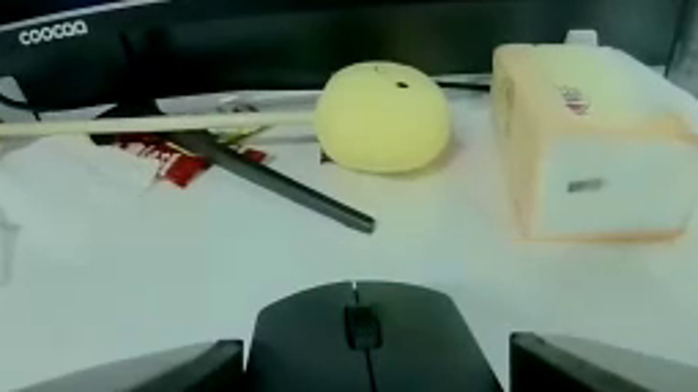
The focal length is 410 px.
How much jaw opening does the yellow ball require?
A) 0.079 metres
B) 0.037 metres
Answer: A
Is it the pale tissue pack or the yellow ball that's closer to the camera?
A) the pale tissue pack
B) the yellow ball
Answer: A
